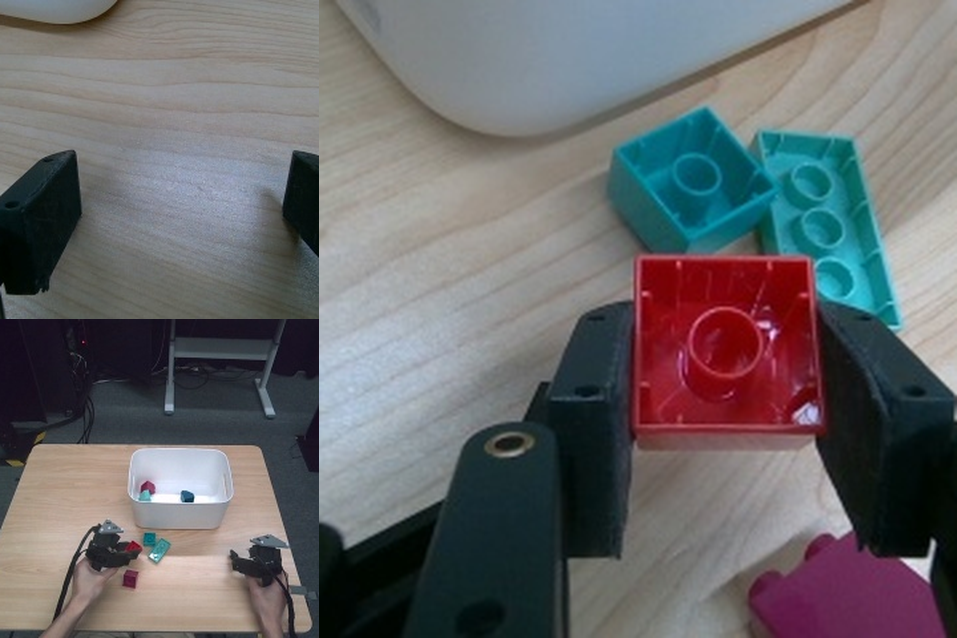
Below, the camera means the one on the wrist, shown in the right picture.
| the small teal brick @ [691, 174] z distance from camera (cm) | 15.4 |
| estimated depth of the longer teal brick @ [822, 219] (cm) | 16.4 |
| depth reading for the red brick @ [723, 348] (cm) | 10.3 |
| distance camera to point [702, 500] (cm) | 13.6 |
| farther of point [325, 99] and point [594, 372] | point [325, 99] |
| point [699, 76] vs point [653, 324] nearer | point [653, 324] |
| point [683, 526] depth (from camera) (cm) | 13.3 |
